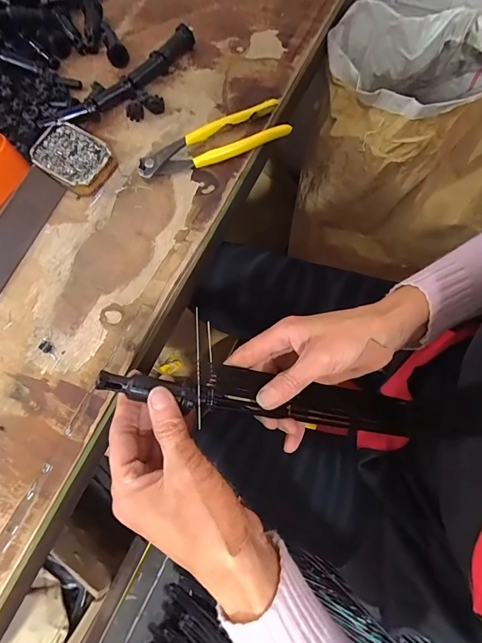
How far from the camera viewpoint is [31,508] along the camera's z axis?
324 millimetres

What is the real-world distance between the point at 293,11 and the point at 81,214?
0.339 meters

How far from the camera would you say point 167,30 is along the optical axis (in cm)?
45.6

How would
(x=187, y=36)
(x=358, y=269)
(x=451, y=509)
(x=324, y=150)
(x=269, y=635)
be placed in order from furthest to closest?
(x=358, y=269)
(x=324, y=150)
(x=187, y=36)
(x=451, y=509)
(x=269, y=635)

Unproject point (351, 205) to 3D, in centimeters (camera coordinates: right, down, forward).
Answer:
(17.0, -17.8, 57.7)

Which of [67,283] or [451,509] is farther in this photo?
[67,283]

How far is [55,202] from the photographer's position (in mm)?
410

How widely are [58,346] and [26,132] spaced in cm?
24.5

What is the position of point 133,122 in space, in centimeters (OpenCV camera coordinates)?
(-12.3, -22.7, 42.9)

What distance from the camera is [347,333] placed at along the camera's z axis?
0.285 metres

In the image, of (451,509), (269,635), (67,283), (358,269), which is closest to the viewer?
(269,635)

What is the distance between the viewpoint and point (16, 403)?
13.89 inches

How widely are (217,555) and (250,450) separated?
0.184 m

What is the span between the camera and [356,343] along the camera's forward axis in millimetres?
282

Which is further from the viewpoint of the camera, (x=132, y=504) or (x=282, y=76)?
(x=282, y=76)

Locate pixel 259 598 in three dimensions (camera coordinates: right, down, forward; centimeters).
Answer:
(1.0, 15.3, 20.8)

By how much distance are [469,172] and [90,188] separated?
462 millimetres

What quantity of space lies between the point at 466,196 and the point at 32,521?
61.0cm

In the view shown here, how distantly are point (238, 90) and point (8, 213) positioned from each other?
0.284 meters

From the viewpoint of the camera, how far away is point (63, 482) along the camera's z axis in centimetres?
33.0

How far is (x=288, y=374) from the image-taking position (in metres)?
0.293

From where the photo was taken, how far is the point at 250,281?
449mm

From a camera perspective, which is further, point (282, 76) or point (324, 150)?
point (324, 150)
